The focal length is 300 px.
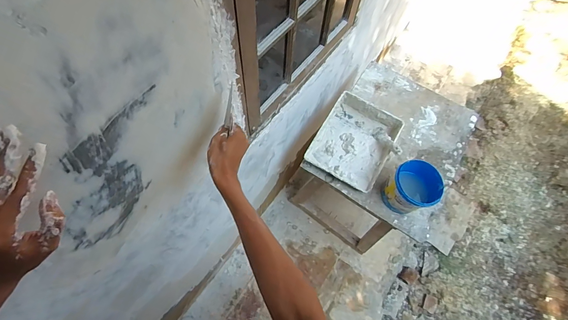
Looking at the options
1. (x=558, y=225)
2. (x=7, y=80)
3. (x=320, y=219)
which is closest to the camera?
(x=7, y=80)

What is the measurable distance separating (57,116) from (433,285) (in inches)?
73.86

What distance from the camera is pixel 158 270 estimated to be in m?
0.852

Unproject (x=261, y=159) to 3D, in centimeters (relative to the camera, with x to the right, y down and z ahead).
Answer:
(-8.1, -0.3, 108.4)

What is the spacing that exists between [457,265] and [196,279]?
4.743 ft

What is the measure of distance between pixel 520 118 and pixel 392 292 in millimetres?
1762

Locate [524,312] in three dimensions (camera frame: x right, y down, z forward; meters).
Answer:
(1.328, 0.841, 1.650)

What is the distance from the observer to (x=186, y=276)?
3.695ft

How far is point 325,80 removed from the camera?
1206 mm

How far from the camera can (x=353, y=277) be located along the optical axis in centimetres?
151.5

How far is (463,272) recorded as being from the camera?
1.708 metres

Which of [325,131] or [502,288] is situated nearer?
[325,131]

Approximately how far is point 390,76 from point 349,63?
0.676ft

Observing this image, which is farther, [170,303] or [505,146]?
[505,146]

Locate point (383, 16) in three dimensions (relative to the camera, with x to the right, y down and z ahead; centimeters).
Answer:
(49.4, -70.9, 148.2)

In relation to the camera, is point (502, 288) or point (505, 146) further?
point (505, 146)

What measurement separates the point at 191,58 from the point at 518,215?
7.351 ft

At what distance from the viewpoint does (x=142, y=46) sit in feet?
1.276

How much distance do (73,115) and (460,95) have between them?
2377 millimetres

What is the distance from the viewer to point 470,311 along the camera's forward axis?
162.6cm

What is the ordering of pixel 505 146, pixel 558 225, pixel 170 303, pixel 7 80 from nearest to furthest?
pixel 7 80
pixel 170 303
pixel 558 225
pixel 505 146

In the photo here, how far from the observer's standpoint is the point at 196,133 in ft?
2.056

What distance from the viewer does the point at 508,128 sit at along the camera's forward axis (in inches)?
89.59
